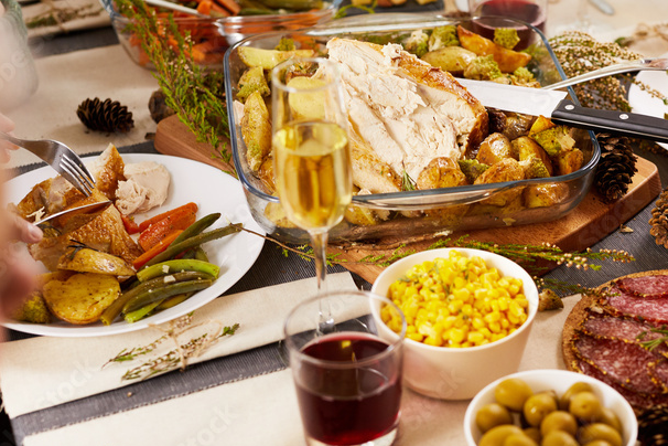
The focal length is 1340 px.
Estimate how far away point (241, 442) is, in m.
0.97
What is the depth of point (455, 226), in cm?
113.7
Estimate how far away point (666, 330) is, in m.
1.04
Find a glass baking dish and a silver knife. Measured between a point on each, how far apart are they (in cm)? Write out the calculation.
Glass baking dish: pixel (412, 202), depth ≈ 109.6 cm
Silver knife: pixel (581, 115), depth ≈ 114.4 cm
Offset across the image ≈ 16.2 cm
Depth offset = 114.4 - 109.6 = 4.8 cm
Straight-line distance = √(offset across the image² + depth offset²) = √(16.2² + 4.8²) = 16.9 cm
